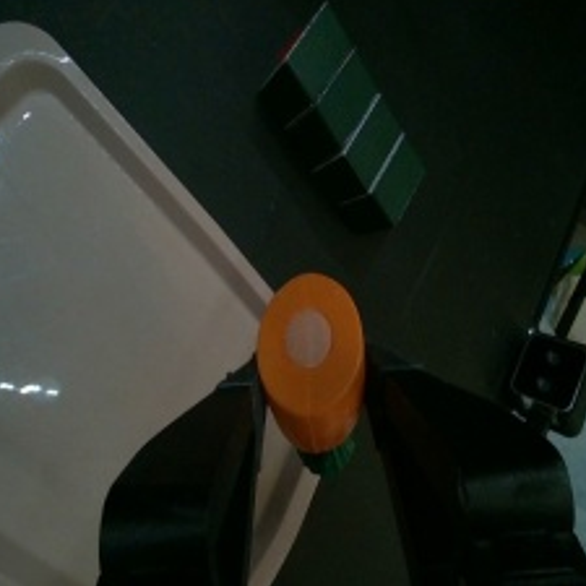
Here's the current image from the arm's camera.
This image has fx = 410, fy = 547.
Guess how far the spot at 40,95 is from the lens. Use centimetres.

19.0 centimetres

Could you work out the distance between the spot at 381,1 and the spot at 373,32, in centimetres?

1.9 centimetres

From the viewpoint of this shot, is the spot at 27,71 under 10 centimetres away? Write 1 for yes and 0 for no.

0

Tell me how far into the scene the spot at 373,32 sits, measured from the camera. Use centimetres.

27.5 centimetres

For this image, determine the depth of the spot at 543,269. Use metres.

0.351 metres

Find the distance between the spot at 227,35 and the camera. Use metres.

0.230 metres

